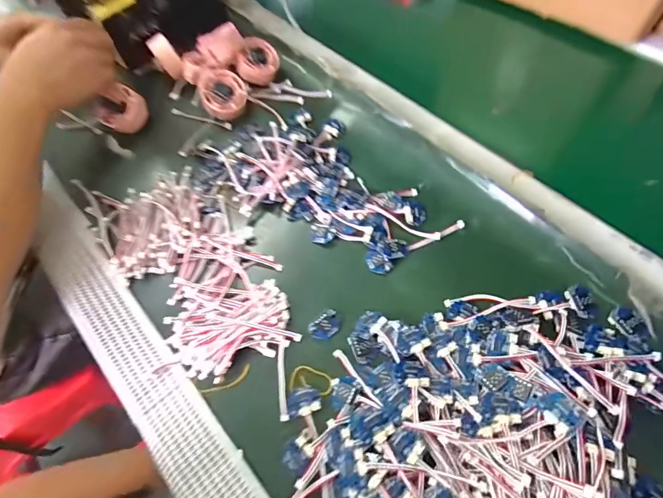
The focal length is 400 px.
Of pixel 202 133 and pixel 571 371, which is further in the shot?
pixel 202 133

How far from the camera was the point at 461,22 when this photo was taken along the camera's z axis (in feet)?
2.462

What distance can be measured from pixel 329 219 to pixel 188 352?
0.627 feet

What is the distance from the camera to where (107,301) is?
397 millimetres

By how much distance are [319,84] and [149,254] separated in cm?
30.6

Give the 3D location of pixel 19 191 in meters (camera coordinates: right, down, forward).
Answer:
(-0.308, -0.057, 0.391)

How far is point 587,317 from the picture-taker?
0.353 metres

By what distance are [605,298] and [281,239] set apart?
0.315 meters

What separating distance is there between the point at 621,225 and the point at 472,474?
56.3 centimetres

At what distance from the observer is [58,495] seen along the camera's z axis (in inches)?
13.73

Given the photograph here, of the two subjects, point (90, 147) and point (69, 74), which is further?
point (90, 147)

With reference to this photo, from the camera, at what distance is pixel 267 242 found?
426 mm

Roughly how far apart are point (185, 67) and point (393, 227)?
34.9 cm

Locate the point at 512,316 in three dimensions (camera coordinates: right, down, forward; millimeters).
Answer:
(160, 59, 349)

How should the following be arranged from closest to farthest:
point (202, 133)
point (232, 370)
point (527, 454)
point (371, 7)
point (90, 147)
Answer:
point (527, 454), point (232, 370), point (202, 133), point (90, 147), point (371, 7)

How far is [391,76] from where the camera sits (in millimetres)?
931

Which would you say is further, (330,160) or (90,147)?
(90,147)

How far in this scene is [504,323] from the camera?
345 mm

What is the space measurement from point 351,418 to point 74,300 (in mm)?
301

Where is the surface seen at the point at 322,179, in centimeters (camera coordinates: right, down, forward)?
(-1.0, -7.7, 44.3)

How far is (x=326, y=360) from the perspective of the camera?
1.181 ft

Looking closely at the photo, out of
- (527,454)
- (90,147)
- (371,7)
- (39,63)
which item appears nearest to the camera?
(527,454)

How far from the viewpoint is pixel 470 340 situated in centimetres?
34.0
